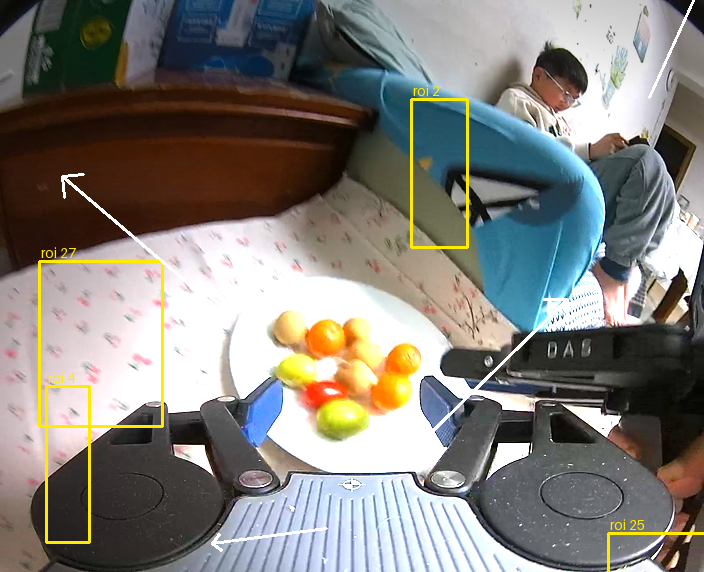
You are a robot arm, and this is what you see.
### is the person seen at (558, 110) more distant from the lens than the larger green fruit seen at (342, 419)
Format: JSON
{"estimate": true}

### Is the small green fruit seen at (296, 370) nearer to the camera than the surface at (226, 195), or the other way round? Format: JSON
{"estimate": "small green fruit seen at (296, 370)"}

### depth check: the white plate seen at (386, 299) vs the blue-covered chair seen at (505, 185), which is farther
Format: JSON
{"estimate": "white plate"}

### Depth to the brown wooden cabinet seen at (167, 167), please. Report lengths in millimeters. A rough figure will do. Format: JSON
{"estimate_mm": 294}

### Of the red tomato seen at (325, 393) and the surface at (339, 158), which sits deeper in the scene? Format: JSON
{"estimate": "surface at (339, 158)"}

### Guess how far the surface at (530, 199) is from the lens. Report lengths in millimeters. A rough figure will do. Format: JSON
{"estimate_mm": 237}

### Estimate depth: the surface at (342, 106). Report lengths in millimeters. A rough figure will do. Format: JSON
{"estimate_mm": 336}

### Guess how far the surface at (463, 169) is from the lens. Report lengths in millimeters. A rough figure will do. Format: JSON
{"estimate_mm": 284}

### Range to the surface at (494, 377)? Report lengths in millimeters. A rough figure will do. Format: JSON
{"estimate_mm": 161}

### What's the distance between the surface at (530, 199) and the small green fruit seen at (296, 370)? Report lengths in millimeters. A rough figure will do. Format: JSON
{"estimate_mm": 232}

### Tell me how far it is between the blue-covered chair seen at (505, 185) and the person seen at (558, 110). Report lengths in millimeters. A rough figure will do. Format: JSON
{"estimate_mm": 931}

